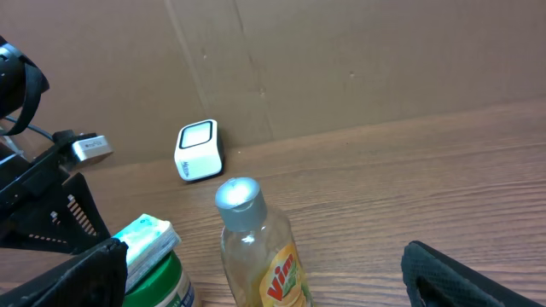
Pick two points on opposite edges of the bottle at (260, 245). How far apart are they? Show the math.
Real size: about 5.2 cm
Edges: (222, 257), (291, 236)
Size in pixels = sqrt((291 - 222)^2 + (257 - 236)^2) = 72 px
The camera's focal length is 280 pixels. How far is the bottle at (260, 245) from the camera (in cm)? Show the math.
Depth = focal length * real size / size in pixels = 280 * 5.2 / 72 = 20.2 cm
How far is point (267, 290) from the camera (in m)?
0.192
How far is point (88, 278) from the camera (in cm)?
7.5
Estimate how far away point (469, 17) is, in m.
0.466
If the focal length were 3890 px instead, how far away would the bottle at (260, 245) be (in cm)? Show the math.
Depth = focal length * real size / size in pixels = 3890 * 5.2 / 72 = 280.9 cm
